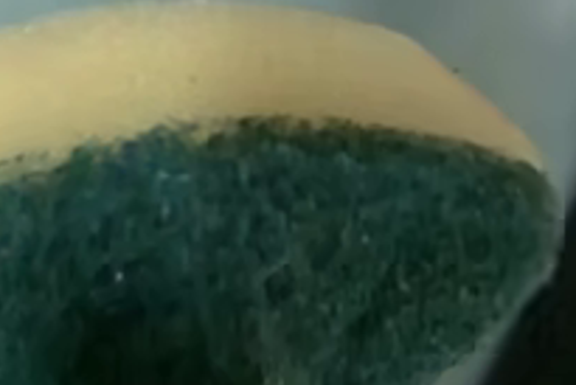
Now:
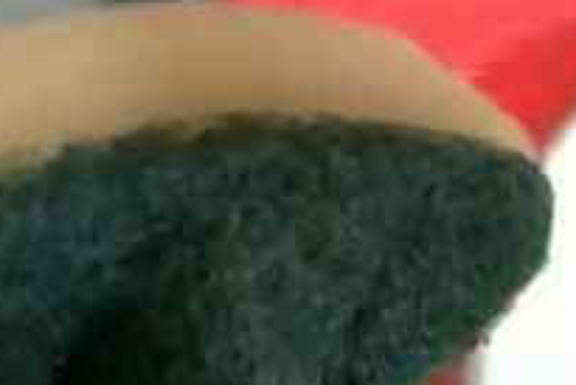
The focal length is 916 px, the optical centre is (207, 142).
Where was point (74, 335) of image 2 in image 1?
on the gripper
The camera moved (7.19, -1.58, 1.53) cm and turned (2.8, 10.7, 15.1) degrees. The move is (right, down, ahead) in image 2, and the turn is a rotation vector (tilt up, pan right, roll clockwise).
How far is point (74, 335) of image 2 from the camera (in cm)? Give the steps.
In image 1: it moves with the camera, so can't triangulate
Depth ≈ 7.1 cm
